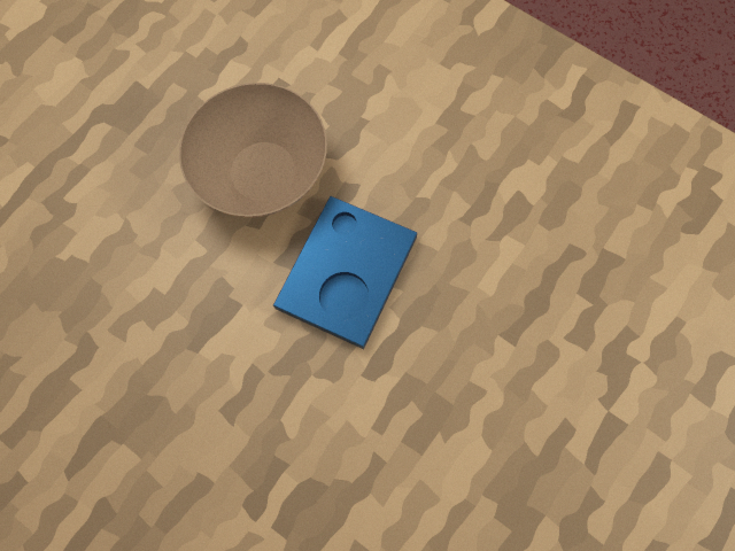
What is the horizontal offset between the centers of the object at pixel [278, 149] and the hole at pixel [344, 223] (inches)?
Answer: 3 in.
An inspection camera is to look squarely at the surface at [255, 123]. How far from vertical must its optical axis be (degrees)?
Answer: 48°.
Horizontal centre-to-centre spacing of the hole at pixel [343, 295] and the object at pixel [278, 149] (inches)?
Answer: 4 in.
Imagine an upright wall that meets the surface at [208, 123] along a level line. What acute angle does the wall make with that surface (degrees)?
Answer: 31°.
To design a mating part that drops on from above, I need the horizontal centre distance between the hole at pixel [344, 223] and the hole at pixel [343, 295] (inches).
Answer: 2 in.
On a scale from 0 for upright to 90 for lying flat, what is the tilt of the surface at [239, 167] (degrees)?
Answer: 90°.
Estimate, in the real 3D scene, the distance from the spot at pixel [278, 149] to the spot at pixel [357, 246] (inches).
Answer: 4 in.
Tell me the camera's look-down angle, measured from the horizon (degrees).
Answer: 73°.
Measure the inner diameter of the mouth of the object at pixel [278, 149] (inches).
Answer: 3 in.
